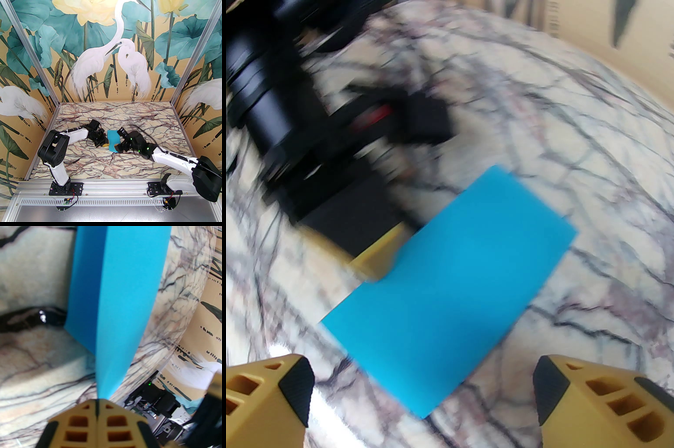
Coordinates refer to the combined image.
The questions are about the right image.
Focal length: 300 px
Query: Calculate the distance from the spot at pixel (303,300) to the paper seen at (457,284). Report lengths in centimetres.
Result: About 12.7 cm apart.
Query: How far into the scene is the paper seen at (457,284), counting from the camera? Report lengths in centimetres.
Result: 21.9 cm from the camera.
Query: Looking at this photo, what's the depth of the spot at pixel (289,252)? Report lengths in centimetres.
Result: The spot at pixel (289,252) sits about 23.6 cm away.
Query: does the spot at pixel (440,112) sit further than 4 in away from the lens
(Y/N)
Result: Y
